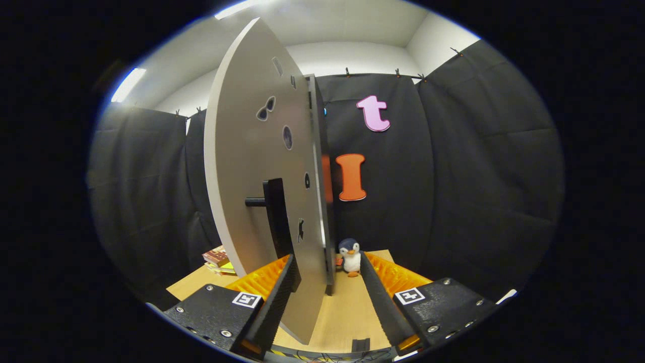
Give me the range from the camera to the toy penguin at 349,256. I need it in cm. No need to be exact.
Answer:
70cm
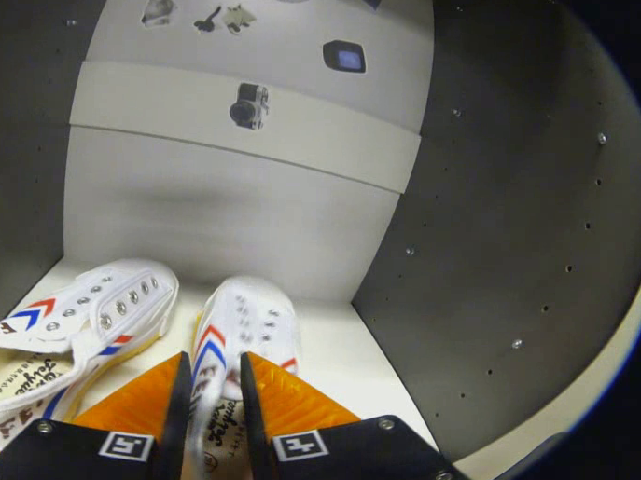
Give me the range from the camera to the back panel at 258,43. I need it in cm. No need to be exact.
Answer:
21cm
